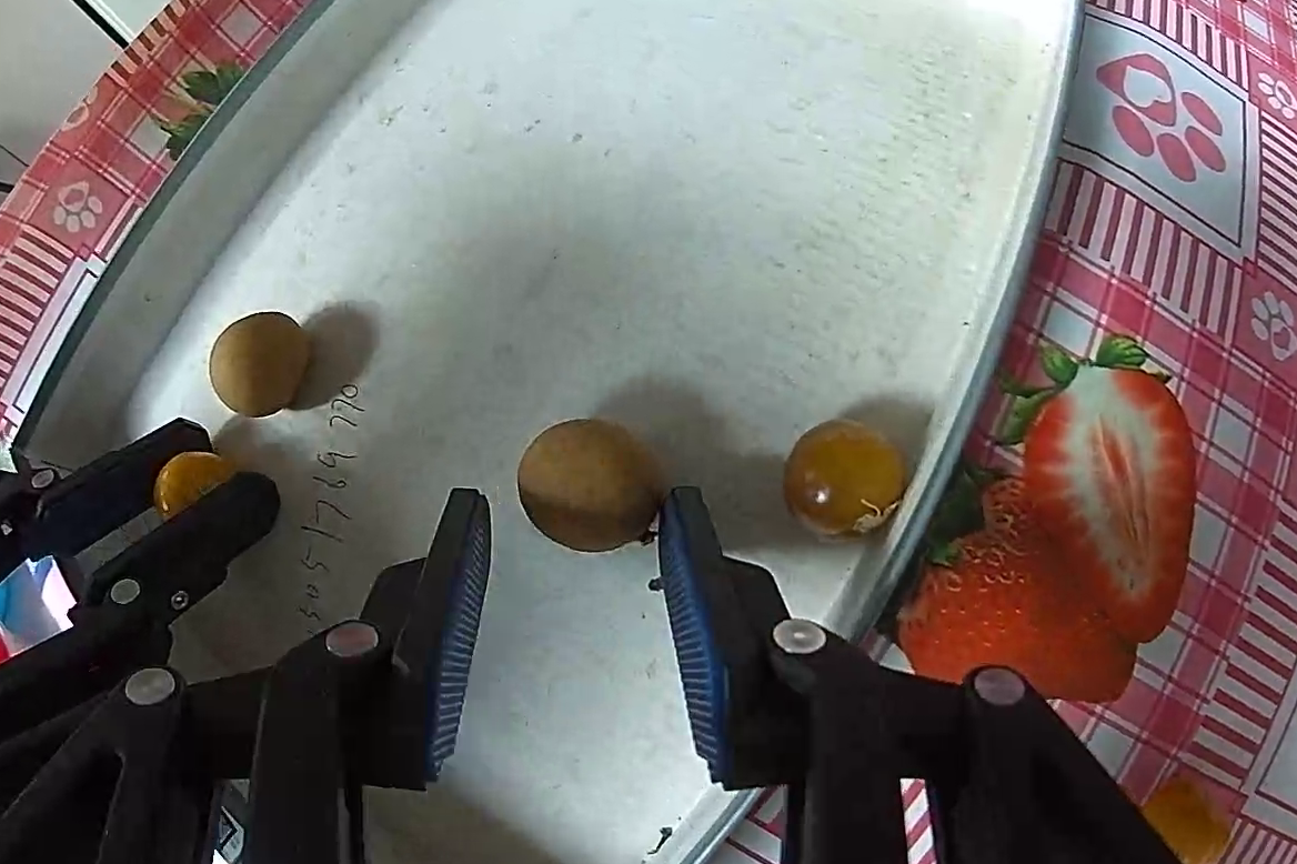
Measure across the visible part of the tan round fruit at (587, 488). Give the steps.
Physical size ≈ 2.4 cm
Edge pixels: (560, 543), (619, 425)
Size in the image = √((619 − 560)² + (543 − 425)²) = 132 px
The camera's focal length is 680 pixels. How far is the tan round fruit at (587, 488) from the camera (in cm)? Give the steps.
Depth = focal length × physical size / size in the image = 680 × 2.4 / 132 = 12.4 cm
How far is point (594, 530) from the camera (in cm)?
11.7
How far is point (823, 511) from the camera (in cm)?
11.1
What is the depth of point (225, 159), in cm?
19.0
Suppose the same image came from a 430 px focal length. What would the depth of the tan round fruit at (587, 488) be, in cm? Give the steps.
Depth = focal length × physical size / size in the image = 430 × 2.4 / 132 = 7.8 cm
